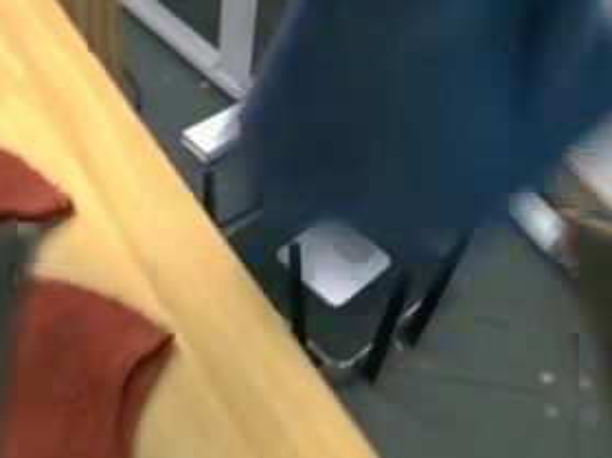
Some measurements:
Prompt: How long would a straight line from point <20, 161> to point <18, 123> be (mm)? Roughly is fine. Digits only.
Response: 28

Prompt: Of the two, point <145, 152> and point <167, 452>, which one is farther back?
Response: point <145, 152>

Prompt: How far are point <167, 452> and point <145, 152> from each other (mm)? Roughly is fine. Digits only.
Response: 125

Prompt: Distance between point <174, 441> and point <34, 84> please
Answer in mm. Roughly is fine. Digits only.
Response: 169

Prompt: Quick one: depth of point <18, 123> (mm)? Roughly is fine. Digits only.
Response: 329

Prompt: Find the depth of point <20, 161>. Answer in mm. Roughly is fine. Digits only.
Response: 309

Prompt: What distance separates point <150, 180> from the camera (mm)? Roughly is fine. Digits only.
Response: 321

